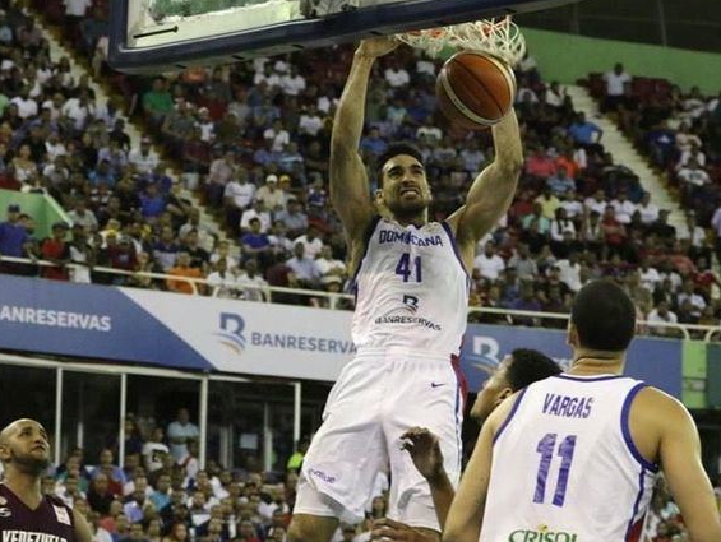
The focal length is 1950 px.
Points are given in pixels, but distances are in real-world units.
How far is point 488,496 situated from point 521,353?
126 cm

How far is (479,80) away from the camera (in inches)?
349

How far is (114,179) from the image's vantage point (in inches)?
927

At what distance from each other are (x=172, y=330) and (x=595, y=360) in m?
17.1

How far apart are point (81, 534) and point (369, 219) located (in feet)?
8.11

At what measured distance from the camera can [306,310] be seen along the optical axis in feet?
77.1

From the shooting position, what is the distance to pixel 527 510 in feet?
19.2

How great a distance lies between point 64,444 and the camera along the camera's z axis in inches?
888

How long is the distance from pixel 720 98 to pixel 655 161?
82.2 inches

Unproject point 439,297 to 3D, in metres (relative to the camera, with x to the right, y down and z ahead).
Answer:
(0.36, 0.12, 8.87)

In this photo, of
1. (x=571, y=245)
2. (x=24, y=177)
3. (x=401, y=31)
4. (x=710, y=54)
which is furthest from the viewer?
(x=710, y=54)

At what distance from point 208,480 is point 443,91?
12339 millimetres

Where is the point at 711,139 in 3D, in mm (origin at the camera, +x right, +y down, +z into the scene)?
(5776, -2164, 32061)

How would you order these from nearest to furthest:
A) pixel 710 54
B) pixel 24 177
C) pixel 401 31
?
1. pixel 401 31
2. pixel 24 177
3. pixel 710 54

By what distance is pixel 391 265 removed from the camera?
8.91 meters

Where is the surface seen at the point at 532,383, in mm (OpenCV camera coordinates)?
(588, 383, 6645)

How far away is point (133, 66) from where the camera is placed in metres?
8.82

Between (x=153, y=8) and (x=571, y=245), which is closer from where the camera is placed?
(x=153, y=8)

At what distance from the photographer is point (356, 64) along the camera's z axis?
880 cm

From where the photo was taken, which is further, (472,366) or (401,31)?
(472,366)

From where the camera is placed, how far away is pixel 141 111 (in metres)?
26.6

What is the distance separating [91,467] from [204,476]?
1194 mm

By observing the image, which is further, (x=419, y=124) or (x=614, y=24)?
(x=614, y=24)
